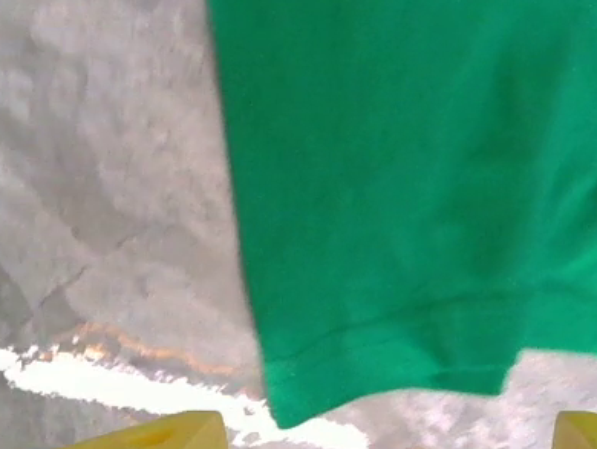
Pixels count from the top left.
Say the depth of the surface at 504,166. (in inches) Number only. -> 7.1
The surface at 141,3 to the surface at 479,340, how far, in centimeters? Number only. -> 13.7
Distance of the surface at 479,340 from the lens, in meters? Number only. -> 0.188
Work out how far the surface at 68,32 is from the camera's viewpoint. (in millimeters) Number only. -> 140
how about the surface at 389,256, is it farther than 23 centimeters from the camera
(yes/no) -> No.
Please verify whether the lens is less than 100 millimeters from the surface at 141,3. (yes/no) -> No.
